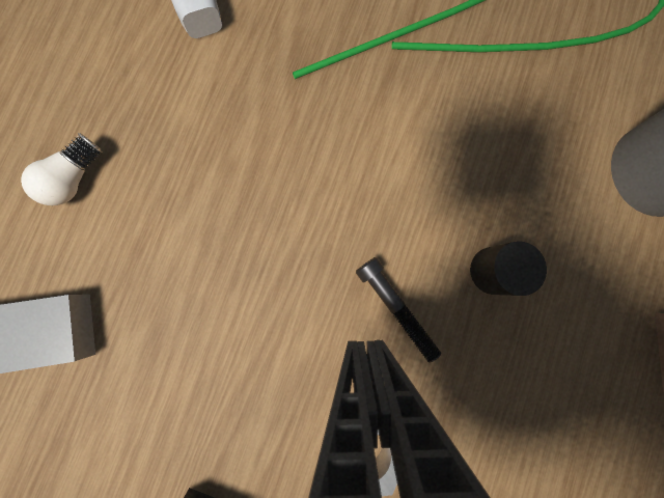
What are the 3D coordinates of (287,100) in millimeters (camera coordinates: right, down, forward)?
(-22, -74, 190)

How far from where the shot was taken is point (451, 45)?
0.20 m

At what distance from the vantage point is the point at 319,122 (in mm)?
190

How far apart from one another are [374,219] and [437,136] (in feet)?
0.18

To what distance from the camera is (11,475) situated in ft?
0.54

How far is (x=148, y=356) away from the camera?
173 millimetres

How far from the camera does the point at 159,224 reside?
17.9 cm

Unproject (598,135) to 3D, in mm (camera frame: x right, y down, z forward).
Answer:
(140, -60, 201)

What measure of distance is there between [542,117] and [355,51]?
0.339 ft

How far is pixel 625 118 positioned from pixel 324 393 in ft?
0.70

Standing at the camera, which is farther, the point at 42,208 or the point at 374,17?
the point at 374,17

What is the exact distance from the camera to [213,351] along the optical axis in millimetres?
175

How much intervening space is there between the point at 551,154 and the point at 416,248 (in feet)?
0.29

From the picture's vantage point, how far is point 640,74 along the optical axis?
0.676 ft

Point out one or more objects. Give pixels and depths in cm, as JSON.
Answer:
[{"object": "bolt", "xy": [397, 307], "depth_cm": 17.3}, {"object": "cap", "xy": [508, 269], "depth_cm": 16.4}, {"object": "bulb", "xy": [59, 172], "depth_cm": 16.2}, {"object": "block", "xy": [46, 332], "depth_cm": 15.5}]

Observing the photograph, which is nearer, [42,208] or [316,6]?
[42,208]

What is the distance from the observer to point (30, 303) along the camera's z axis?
0.512 feet
